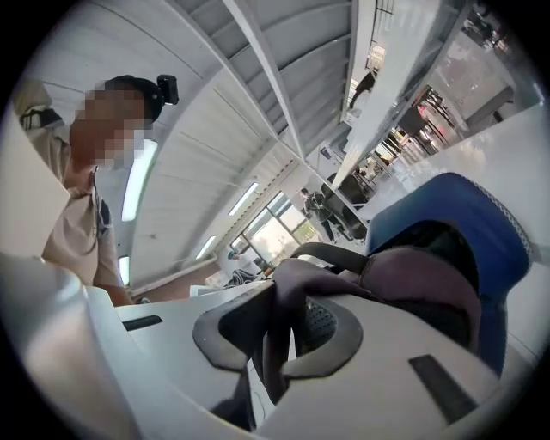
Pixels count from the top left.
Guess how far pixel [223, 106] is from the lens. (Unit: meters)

1.43

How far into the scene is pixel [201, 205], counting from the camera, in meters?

2.90

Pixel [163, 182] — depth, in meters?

1.65

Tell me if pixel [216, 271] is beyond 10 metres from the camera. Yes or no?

no

